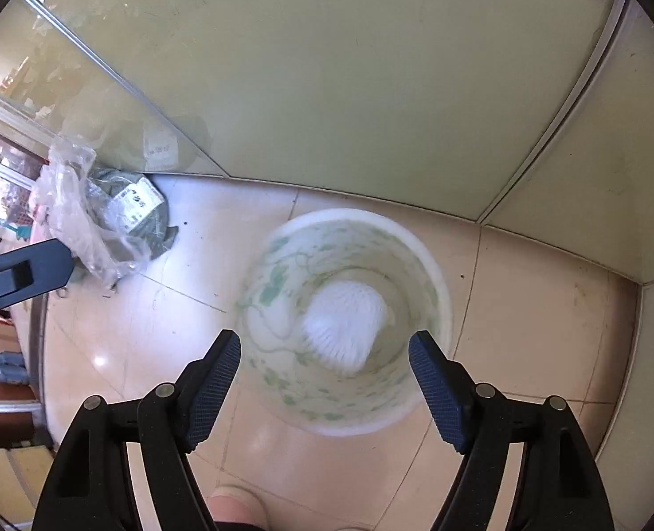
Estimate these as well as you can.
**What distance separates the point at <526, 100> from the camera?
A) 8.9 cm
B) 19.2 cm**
A

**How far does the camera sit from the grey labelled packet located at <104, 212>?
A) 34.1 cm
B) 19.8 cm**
A

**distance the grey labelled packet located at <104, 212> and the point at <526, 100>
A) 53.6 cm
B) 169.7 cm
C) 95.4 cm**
A

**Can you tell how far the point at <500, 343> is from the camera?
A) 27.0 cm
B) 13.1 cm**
A

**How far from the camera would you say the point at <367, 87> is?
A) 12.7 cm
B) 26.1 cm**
A

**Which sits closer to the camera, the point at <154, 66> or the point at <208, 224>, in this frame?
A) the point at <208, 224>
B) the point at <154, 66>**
B

